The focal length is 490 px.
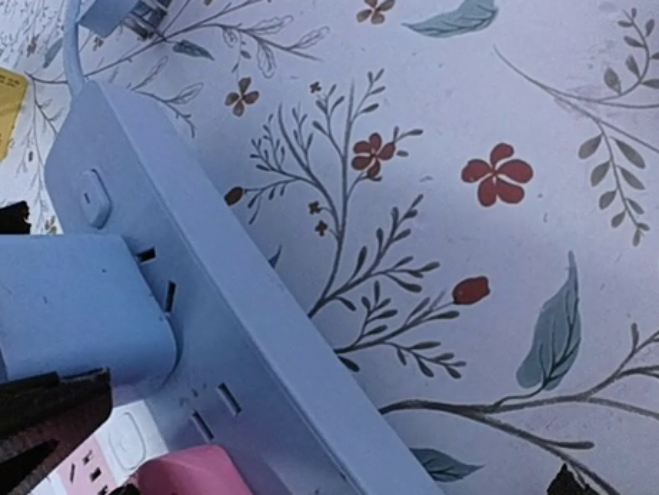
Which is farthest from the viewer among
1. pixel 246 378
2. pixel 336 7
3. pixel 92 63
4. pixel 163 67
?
pixel 92 63

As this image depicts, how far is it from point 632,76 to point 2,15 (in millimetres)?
494

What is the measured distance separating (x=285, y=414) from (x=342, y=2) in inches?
5.02

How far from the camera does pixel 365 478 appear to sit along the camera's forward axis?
8.8 centimetres

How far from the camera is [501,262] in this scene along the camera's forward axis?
0.368ft

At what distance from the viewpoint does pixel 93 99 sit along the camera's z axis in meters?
0.129

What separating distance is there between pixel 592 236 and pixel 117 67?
0.703 feet

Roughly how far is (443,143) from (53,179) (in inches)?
4.81

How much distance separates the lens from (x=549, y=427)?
10.0 cm

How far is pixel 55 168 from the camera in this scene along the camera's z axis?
0.142m

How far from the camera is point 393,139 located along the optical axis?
0.131 metres

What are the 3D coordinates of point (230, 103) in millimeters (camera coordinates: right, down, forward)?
(-35, -51, 165)

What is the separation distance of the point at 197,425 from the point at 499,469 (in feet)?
0.239

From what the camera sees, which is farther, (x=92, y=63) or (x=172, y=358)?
(x=92, y=63)

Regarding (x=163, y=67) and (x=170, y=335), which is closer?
(x=170, y=335)

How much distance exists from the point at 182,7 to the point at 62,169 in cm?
9.9

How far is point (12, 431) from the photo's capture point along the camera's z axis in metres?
0.064

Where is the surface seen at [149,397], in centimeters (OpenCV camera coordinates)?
(-4.5, 3.7, 11.2)

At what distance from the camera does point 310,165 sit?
144mm

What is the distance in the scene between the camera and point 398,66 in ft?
0.439

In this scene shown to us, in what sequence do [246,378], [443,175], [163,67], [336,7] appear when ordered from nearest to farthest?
[246,378] < [443,175] < [336,7] < [163,67]

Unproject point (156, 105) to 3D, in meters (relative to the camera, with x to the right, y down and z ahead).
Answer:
(-0.054, -0.045, 0.143)
